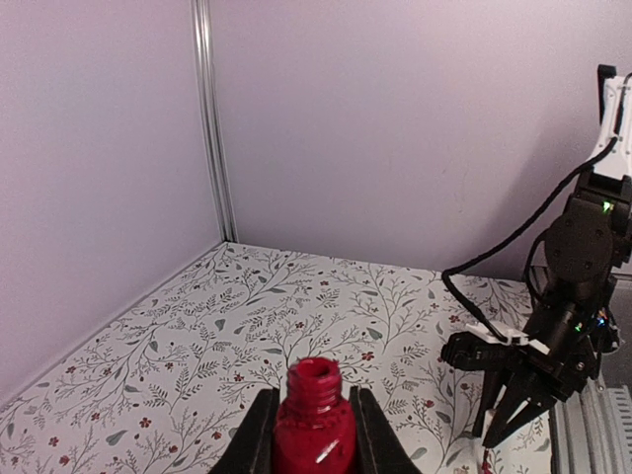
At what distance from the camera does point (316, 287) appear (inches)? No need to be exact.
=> Point (316, 287) sits about 24 in away.
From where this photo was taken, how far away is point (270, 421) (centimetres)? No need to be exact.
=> Estimated at 7 cm.
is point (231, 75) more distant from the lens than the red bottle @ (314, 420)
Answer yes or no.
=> Yes.
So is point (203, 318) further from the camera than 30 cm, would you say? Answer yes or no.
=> Yes.
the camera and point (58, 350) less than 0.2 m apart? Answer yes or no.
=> No.
